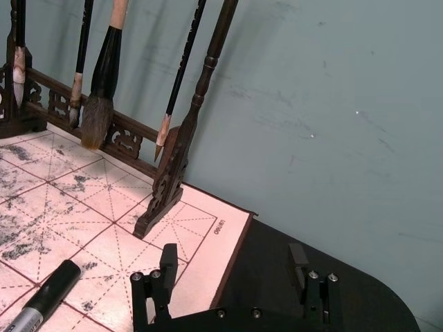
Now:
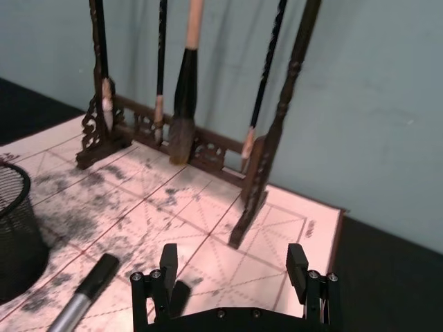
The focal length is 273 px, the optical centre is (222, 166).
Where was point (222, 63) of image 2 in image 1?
[152, 60]
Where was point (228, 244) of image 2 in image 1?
[132, 234]
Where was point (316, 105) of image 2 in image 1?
[234, 111]
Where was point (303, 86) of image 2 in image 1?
[224, 92]
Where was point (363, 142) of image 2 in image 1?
[272, 149]
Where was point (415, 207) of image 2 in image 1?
[312, 212]
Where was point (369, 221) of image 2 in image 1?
[274, 225]
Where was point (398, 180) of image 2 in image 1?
[299, 187]
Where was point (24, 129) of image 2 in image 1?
out of view
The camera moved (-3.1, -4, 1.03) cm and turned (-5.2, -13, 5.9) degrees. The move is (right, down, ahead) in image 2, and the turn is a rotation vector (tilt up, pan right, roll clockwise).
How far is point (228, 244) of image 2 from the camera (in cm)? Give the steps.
In image 1: (132, 234)
Lens distortion: small
Without the rotation = (132, 234) rotated by (5.2, 13, -5.9) degrees = (204, 211)
Shift in y = 211 - 244 = -33 px
Pixels from centre = 211 - 166 = 45 px
Depth = (focal length × move down - pixels from centre × move ahead) / shift = (273 × (-4) - 45 × 1.03) / (-33) = (-1092 - 46.35) / (-33) = -1138.35 / (-33) = 34.5 cm
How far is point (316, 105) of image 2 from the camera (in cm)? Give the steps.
In image 1: (234, 111)
Lens distortion: small
Without the rotation = (234, 111) rotated by (5.2, 13, -5.9) degrees = (291, 78)
Shift in y = 78 - 105 = -27 px
Pixels from centre = 78 - 166 = -88 px
Depth = (focal length × move down - pixels from centre × move ahead) / shift = (273 × (-4) - (-88) × 1.03) / (-27) = (-1092 - (-90.64)) / (-27) = -1001.36 / (-27) = 37.1 cm
